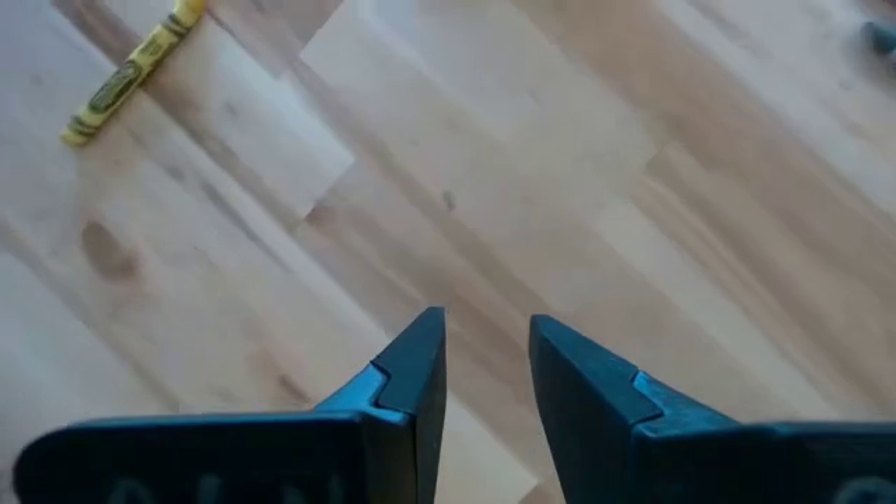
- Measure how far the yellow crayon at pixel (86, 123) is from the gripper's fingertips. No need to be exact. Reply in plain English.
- The gap between the jaw tips and the yellow crayon at pixel (86, 123) is about 0.21 m.
